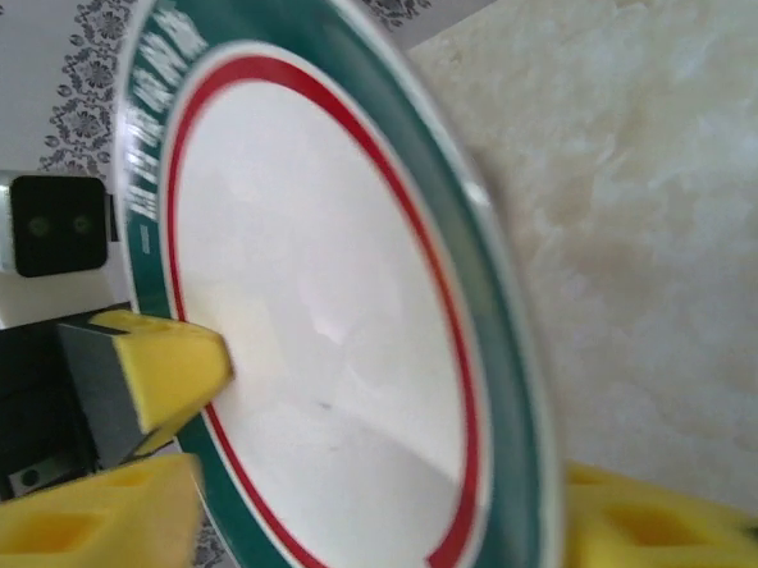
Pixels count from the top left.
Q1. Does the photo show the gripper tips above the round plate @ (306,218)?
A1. no

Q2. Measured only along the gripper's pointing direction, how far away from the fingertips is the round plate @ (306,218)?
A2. 3.5 cm

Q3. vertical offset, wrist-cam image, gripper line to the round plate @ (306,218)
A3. up 3.9 cm

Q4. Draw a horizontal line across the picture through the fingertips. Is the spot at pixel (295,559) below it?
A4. yes

